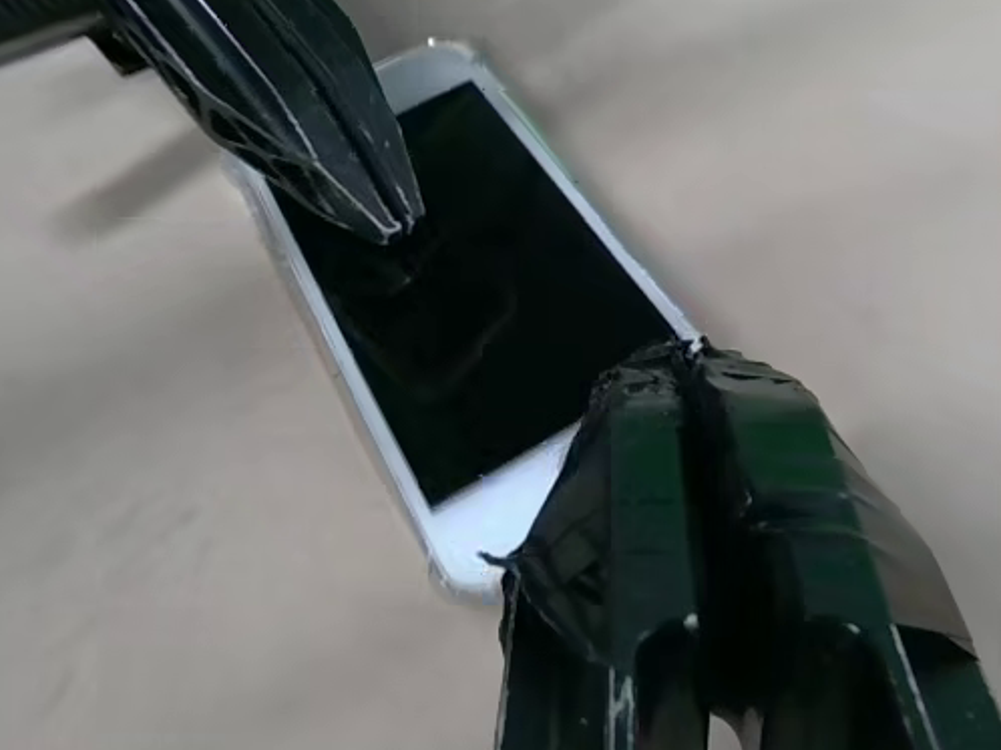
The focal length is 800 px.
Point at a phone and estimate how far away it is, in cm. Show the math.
Pixel: (471, 334)
Endpoints: (342, 389), (606, 224)
Span in the image = sqrt((606 - 342)**2 + (389 - 224)**2) = 311 px
Physical span ~ 6.0 cm
Depth = focal length * physical span / span in the image = 800 * 6.0 / 311 = 15.4 cm
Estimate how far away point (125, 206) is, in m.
0.169
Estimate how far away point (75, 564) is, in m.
0.133
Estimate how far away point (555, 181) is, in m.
0.166
